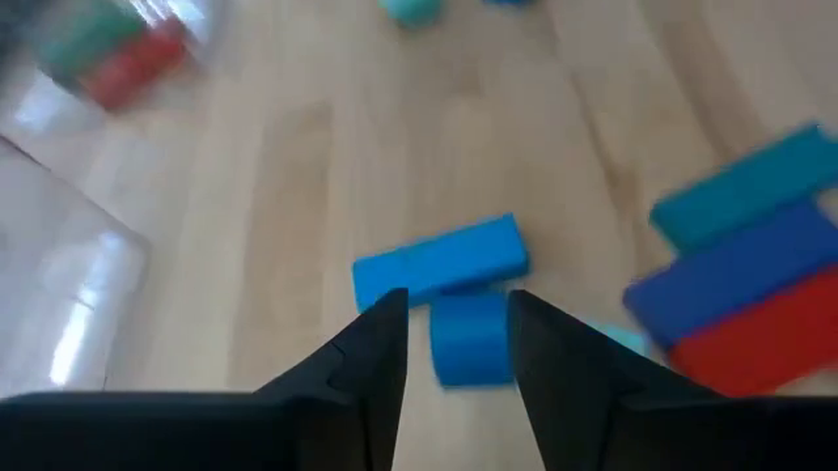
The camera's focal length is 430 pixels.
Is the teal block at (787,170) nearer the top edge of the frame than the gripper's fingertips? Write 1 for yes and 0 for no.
1
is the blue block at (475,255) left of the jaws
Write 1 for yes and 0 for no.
0
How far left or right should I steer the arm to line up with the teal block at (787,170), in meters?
0.128 to the right
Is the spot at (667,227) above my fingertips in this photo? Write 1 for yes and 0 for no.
1
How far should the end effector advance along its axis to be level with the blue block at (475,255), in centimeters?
6.6
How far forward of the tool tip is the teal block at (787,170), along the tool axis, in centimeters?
6.2
